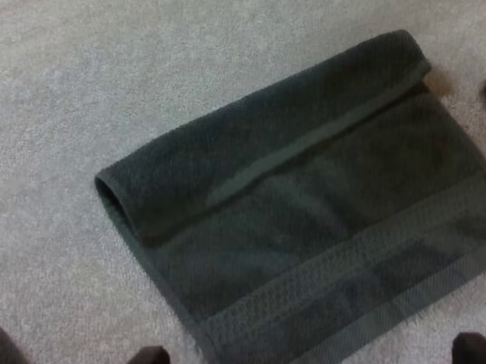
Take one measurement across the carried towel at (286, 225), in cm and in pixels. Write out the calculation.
Actual size ≈ 25.7 cm
Edges: (166, 298), (455, 123)
Size in pixels = √((455 − 166)² + (298 − 123)²) = 338 px
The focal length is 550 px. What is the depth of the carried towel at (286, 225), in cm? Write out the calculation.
Distance from the camera = focal length × actual size ÷ size in pixels = 550 × 25.7 ÷ 338 = 41.8 cm
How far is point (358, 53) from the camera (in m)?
0.448
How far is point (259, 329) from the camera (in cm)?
35.5
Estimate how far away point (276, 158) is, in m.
0.405
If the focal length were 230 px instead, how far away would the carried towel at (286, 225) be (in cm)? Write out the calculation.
Distance from the camera = focal length × actual size ÷ size in pixels = 230 × 25.7 ÷ 338 = 17.5 cm
